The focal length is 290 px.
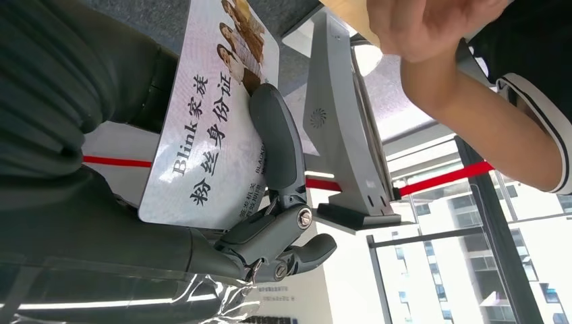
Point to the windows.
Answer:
(472,262)

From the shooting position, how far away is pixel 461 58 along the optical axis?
0.788 meters

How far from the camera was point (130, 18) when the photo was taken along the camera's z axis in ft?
4.664

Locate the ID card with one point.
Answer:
(210, 128)

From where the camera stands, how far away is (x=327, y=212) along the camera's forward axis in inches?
47.96
